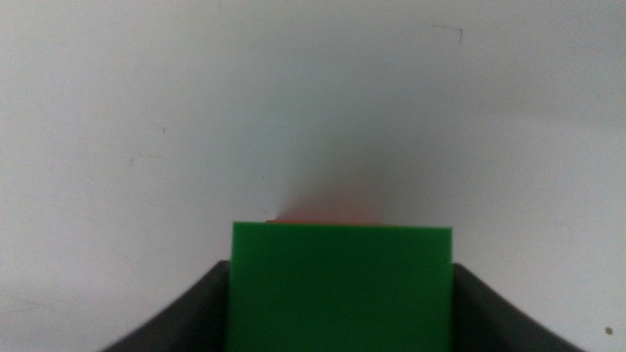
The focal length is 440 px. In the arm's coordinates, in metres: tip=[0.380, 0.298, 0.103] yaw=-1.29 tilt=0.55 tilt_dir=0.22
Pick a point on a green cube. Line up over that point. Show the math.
Green cube: pixel (341, 284)
Spot straight below the gripper: (333, 297)
Error right in the image: about -0.001 m
Error up in the image: about 0.005 m
Image right, in the arm's axes = (cos(yaw), sin(yaw)) = (cos(-1.29), sin(-1.29)) = (0.277, -0.961)
Image up, in the arm's axes = (-sin(yaw), cos(yaw)) = (0.961, 0.277)
Move = error right * image right + error up * image up = -0.001 * (0.277, -0.961) + 0.005 * (0.961, 0.277) = (0.005, 0.002) m
Target = tip + move = (0.380, 0.298) + (0.005, 0.002) = (0.385, 0.300) m
Length of the move = sqrt(0.005^2 + 0.002^2) = 0.005 m
Lined up before moving (within 0.02 m)? 0.005 < 0.02, so yes
